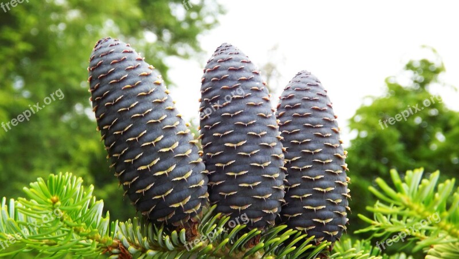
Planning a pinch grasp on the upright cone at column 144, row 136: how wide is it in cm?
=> 2.5 cm
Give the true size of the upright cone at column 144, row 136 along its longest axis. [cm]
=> 6.3 cm
